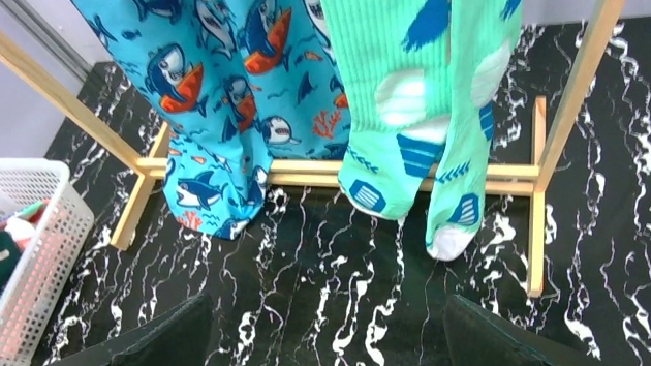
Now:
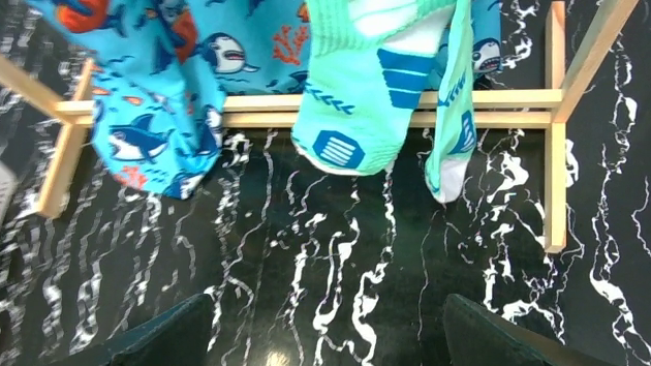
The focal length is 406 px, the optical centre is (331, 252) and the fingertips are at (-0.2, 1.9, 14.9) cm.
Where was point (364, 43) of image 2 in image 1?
[387, 129]
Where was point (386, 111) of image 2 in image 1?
[401, 177]
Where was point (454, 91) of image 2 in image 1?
[451, 174]
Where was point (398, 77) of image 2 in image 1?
[411, 154]
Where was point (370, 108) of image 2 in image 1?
[390, 172]
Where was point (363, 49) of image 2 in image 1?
[386, 132]
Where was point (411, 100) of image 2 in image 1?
[421, 172]
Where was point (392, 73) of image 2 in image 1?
[406, 152]
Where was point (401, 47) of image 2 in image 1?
[414, 135]
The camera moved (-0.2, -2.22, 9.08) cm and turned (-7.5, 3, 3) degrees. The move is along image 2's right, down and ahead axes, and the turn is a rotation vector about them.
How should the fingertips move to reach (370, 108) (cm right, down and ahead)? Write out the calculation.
Match in image 1: (390, 172)
Lens distortion: small
Without the rotation = (390, 172) rotated by (7.5, -3, -3) degrees = (364, 113)
Parallax in x = 364 - 370 = -6 px, too small to triangulate
Depth ≈ 30.9 cm
Right of the camera = (x - centre x) × depth / focal length = (370 - 331) × 30.9 / 406 = 3.0 cm
Down from the camera = (y - centre y) × depth / focal length = (108 - 252) × 30.9 / 406 = -11.0 cm
From the fingertips = (right, down, depth) - fingertips = (3.0, -11.0, 30.9) - (-0.2, 1.9, 14.9) = (3.2, -12.9, 16.0) cm
If I closed now, would that point be between the fingertips? no
